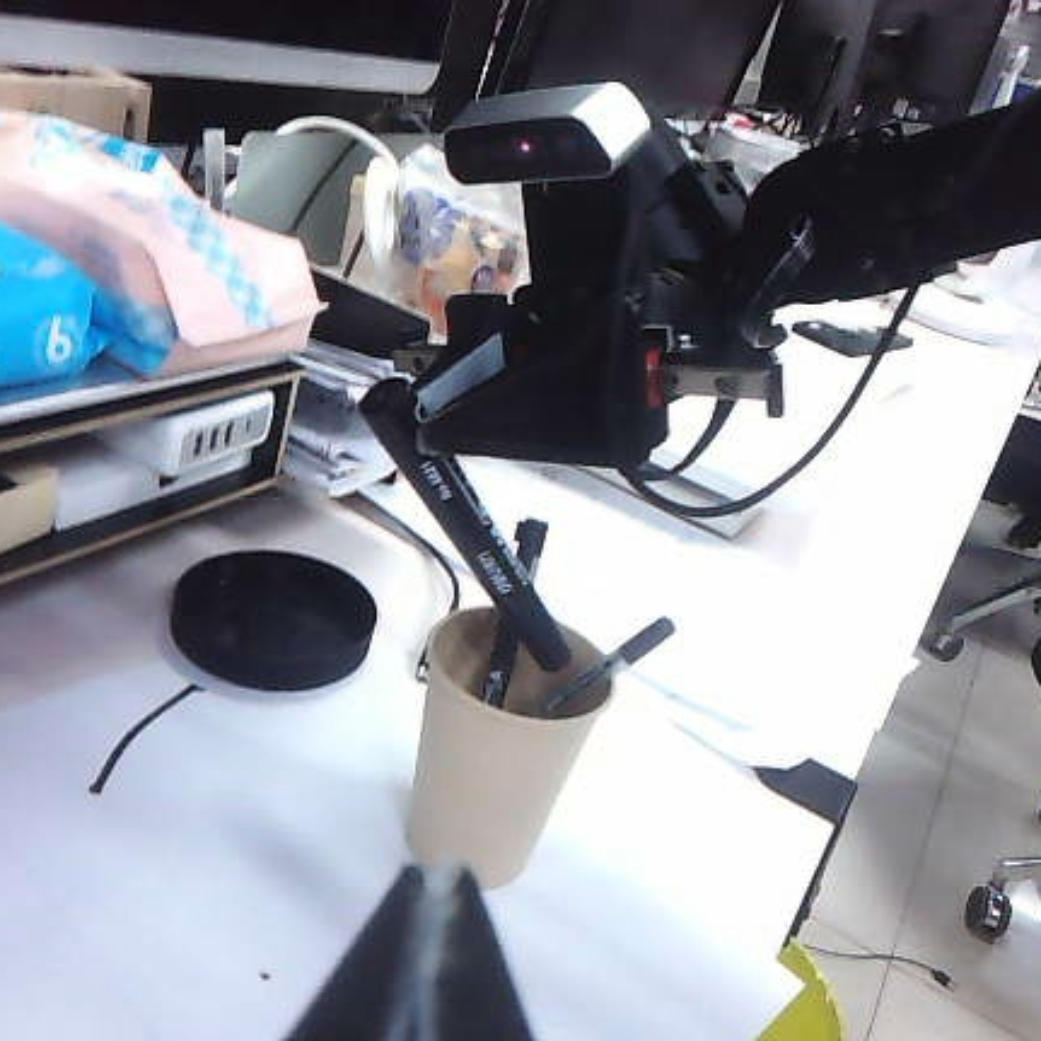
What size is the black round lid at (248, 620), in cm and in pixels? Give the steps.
Physical size ≈ 9.9 cm
Edge pixels: (172, 620), (375, 620)
Size in the image = 375 - 172 = 203 px
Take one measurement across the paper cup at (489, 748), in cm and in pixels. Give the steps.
Physical size ≈ 5.7 cm
Edge pixels: (422, 731), (567, 768)
Size in the image = sqrt((567 - 422)^2 + (768 - 731)^2) = 150 px
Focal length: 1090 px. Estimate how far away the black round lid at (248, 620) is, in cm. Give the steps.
Distance = focal length * physical size / size in the image = 1090 * 9.9 / 203 = 53.2 cm
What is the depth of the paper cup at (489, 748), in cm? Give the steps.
Distance = focal length * physical size / size in the image = 1090 * 5.7 / 150 = 41.4 cm
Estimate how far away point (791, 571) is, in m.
0.78
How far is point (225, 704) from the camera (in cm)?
49.7
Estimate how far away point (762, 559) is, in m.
0.78
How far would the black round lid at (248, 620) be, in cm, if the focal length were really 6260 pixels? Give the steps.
Distance = focal length * physical size / size in the image = 6260 * 9.9 / 203 = 305.3 cm
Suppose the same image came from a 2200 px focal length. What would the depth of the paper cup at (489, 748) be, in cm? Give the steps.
Distance = focal length * physical size / size in the image = 2200 * 5.7 / 150 = 83.6 cm
